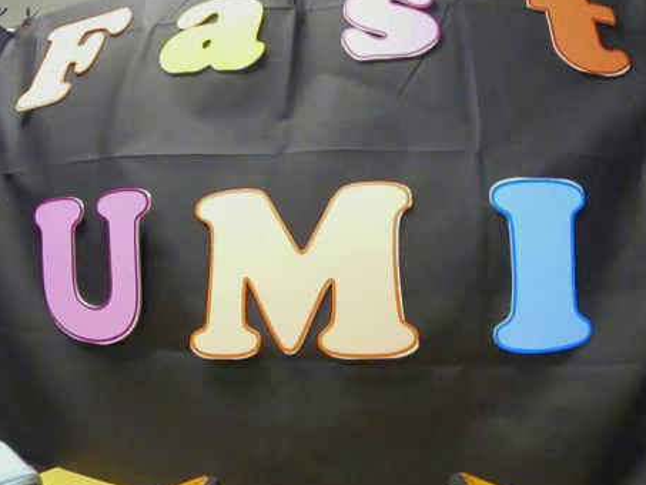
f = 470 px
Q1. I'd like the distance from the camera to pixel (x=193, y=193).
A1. In this image, the depth of pixel (x=193, y=193) is roughly 79.0 cm.

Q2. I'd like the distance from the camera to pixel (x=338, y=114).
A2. In this image, the depth of pixel (x=338, y=114) is roughly 80.5 cm.

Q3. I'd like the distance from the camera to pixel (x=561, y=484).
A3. In this image, the depth of pixel (x=561, y=484) is roughly 58.1 cm.

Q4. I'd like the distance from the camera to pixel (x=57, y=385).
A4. In this image, the depth of pixel (x=57, y=385) is roughly 76.5 cm.

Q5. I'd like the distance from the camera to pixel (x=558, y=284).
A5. In this image, the depth of pixel (x=558, y=284) is roughly 65.1 cm.

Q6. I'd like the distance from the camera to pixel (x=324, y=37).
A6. In this image, the depth of pixel (x=324, y=37) is roughly 86.0 cm.

